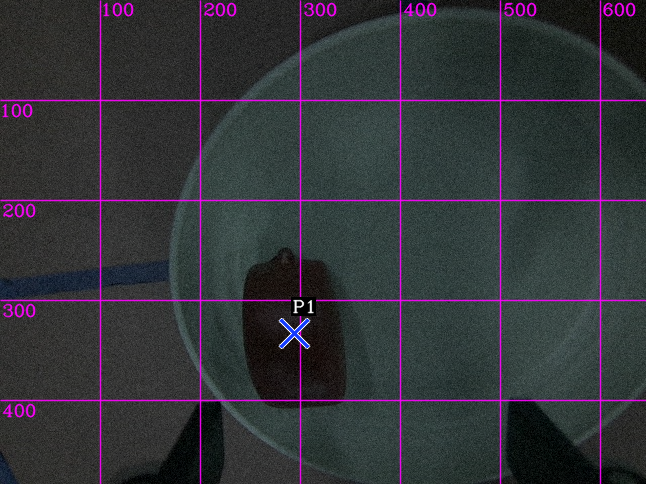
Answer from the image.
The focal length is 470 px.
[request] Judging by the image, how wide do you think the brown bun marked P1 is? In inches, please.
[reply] 1.5 inches
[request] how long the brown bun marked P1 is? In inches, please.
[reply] About 2.5 inches.
